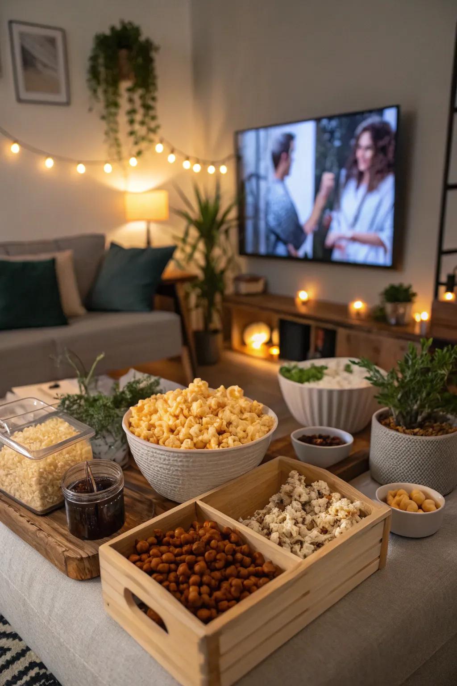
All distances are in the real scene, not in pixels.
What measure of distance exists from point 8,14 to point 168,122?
1302 mm

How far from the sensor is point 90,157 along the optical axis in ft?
13.2

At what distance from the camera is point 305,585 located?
851mm

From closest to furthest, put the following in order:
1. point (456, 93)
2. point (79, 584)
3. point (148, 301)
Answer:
point (79, 584)
point (456, 93)
point (148, 301)

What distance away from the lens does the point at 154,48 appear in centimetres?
404

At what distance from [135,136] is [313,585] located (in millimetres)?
3930

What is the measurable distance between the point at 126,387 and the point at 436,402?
2.52 feet

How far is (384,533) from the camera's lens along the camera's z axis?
1.00 meters

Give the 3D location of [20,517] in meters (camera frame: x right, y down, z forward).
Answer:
(-0.42, 0.35, 1.11)

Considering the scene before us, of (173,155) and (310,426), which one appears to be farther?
(173,155)

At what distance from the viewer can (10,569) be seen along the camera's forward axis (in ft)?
3.64

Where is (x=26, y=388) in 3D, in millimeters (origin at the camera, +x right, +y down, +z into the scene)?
(-750, 168, 2049)

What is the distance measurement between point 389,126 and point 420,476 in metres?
2.39

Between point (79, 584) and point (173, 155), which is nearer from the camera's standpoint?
point (79, 584)

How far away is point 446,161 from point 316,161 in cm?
112

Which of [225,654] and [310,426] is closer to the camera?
[225,654]

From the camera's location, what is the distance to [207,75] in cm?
429

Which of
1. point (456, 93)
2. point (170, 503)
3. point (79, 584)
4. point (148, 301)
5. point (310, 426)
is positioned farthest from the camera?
point (148, 301)

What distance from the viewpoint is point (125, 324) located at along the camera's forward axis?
10.4ft

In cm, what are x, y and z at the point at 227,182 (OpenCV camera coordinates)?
(-1, -127, 436)

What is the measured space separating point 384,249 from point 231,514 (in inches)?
100.0

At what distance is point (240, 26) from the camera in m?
3.94

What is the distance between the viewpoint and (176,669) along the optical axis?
784mm
